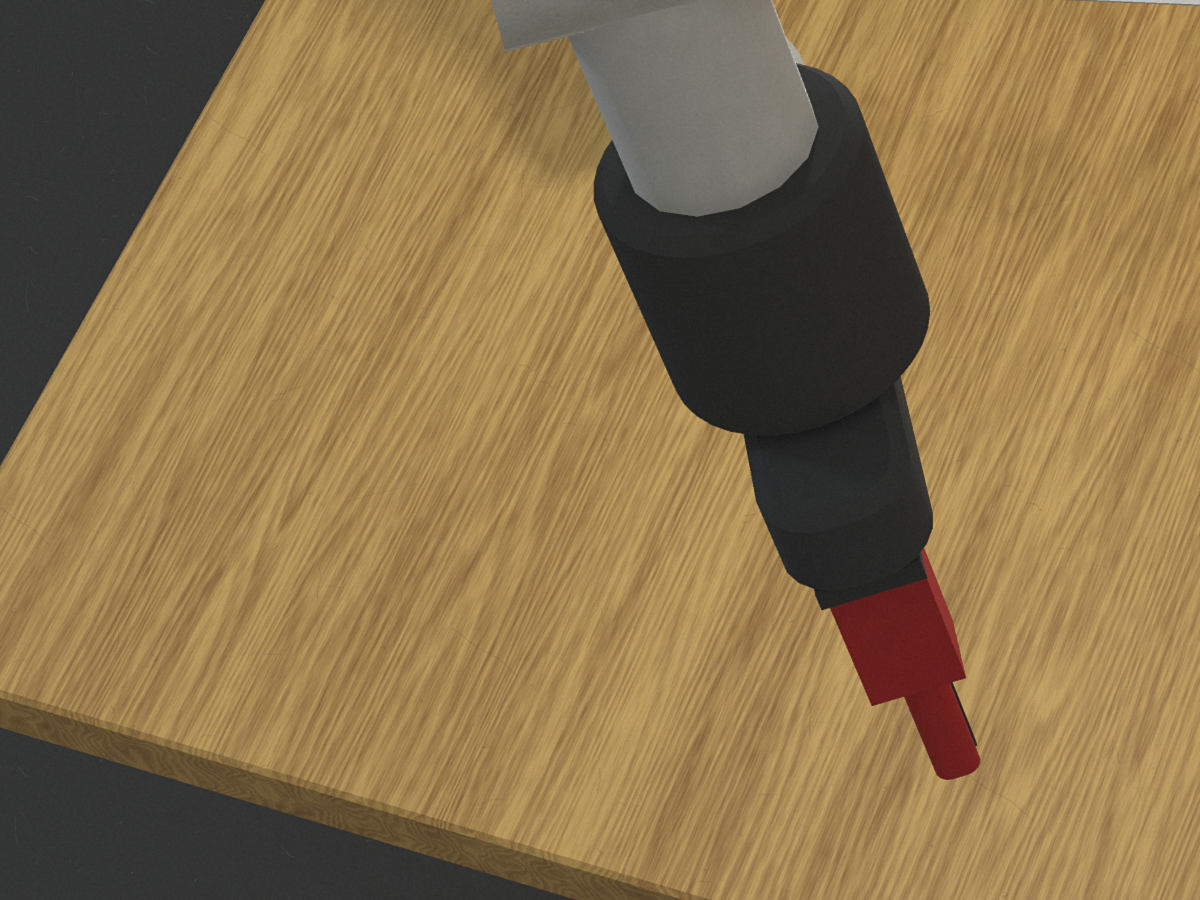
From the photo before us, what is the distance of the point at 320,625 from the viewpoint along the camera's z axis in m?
1.32

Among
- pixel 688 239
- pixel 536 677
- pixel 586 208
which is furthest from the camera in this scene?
pixel 586 208

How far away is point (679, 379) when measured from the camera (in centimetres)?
79.4

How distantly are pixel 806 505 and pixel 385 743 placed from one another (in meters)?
0.53

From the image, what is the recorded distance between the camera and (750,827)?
124.6cm

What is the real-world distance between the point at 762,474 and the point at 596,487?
0.55 meters

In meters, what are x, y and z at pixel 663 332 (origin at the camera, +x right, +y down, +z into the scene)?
(0.013, -0.025, 0.782)

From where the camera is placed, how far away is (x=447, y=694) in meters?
1.29

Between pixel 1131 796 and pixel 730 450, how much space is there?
0.20 meters

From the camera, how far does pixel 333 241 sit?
4.646ft

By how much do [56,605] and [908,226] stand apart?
339mm

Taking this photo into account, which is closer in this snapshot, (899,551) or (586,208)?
(899,551)

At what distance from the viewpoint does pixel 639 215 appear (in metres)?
0.76

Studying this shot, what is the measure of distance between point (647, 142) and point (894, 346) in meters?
0.08

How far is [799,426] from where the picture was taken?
0.79 meters

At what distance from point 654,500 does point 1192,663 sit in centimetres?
20.0

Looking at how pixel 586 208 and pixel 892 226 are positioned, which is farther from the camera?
pixel 586 208

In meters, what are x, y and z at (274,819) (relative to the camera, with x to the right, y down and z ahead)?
(-0.187, 0.212, 2.155)

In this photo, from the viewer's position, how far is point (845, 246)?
2.500 feet

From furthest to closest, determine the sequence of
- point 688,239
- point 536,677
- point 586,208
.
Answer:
point 586,208 → point 536,677 → point 688,239

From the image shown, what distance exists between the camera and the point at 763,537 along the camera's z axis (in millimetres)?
1311

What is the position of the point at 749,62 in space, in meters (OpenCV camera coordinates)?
(0.029, -0.076, 0.737)

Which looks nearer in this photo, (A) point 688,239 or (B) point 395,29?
(A) point 688,239
